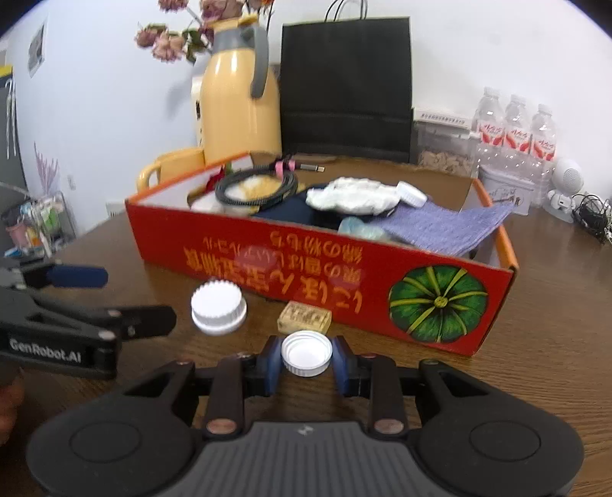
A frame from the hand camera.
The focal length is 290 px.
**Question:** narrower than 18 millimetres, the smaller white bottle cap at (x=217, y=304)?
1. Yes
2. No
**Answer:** 2.

